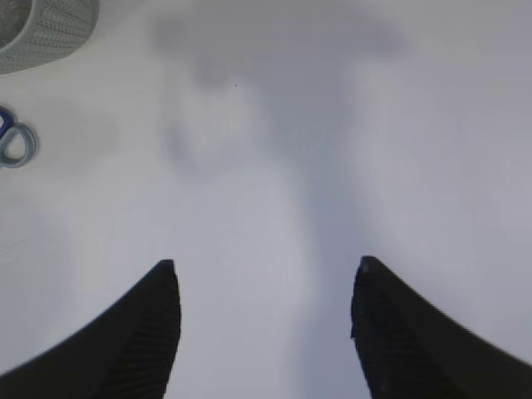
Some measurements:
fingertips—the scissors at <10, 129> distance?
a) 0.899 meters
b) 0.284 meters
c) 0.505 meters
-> b) 0.284 meters
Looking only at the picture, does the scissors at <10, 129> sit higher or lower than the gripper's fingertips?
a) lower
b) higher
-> b) higher
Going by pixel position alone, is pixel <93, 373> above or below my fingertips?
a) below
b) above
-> a) below
